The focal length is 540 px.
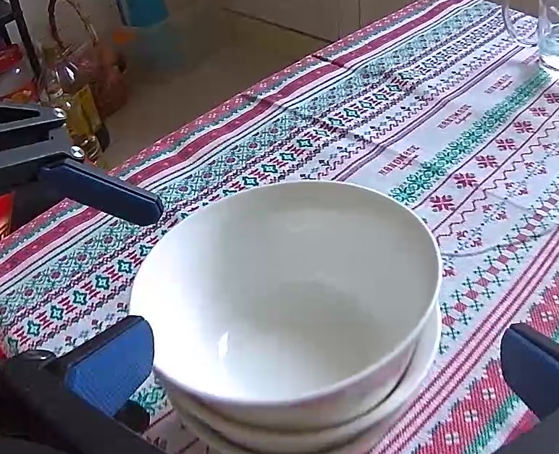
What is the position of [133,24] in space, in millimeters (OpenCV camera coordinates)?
(-479, -640, 1602)

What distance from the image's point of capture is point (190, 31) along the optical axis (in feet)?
5.525

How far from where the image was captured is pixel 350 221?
8.73 inches

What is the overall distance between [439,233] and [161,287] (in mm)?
182

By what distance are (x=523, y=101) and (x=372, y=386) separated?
341 millimetres

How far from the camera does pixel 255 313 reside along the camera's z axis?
22.6cm

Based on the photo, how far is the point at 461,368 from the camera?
24.7cm

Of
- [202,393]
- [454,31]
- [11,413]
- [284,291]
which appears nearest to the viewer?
[11,413]

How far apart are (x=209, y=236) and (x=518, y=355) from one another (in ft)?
0.455

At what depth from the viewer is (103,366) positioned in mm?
109

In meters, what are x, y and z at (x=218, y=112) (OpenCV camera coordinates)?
(-0.053, -0.097, 0.455)

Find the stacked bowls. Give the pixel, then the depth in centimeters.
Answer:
(287,297), 22.9 centimeters

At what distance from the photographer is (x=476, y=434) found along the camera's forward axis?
22.1 cm

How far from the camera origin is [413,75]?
0.449 metres

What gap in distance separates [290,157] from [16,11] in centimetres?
120.8

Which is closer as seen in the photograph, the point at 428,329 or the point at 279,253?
the point at 428,329

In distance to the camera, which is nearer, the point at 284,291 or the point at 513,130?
the point at 284,291

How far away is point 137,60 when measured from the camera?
1622mm
